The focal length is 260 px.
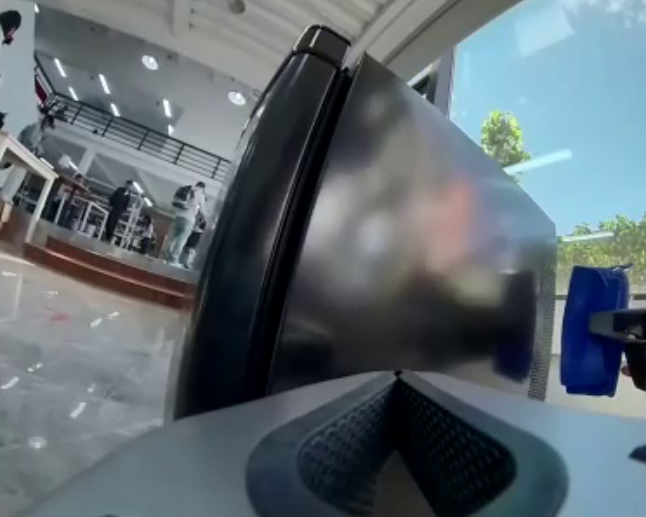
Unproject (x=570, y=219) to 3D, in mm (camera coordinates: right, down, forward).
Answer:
(924, -145, 704)

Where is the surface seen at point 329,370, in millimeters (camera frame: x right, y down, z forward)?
(2, 59, 134)

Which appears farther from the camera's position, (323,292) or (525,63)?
(525,63)

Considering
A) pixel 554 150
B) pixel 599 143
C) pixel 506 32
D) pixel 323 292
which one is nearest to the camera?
pixel 323 292

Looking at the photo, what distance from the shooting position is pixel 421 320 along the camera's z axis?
0.527ft

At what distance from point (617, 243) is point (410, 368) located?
1.024 metres

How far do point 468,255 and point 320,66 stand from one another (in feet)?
0.565

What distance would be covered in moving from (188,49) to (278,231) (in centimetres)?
406.8

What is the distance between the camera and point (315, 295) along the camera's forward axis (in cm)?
13.4

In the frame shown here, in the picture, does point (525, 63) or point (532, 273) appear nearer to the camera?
point (532, 273)

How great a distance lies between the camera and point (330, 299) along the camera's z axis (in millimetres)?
138

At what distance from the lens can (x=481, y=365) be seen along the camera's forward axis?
183mm

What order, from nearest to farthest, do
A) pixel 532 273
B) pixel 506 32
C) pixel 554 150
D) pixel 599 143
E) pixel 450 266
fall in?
pixel 450 266, pixel 532 273, pixel 599 143, pixel 554 150, pixel 506 32

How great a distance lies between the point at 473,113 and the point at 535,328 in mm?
1491

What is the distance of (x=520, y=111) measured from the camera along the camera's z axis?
0.959 metres

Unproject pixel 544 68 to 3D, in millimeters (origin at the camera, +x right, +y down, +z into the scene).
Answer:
(1088, -1018, 848)

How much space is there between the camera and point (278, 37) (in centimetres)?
257.8

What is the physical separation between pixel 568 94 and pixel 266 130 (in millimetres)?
1451

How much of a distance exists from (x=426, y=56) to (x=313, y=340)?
2172 mm

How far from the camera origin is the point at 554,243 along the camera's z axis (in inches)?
10.38

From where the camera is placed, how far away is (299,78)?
0.454ft

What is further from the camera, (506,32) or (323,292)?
(506,32)

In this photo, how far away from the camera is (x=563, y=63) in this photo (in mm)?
749
